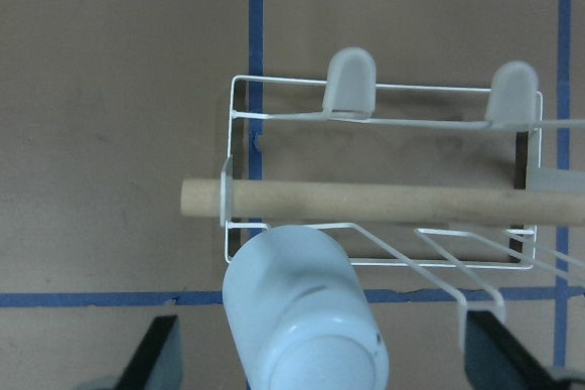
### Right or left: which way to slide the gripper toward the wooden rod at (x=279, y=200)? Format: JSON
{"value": "left"}

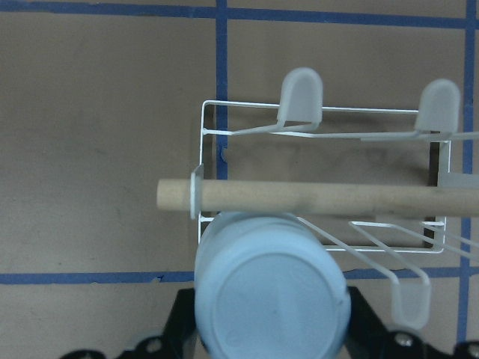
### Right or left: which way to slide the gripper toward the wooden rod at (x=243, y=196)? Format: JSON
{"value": "left"}

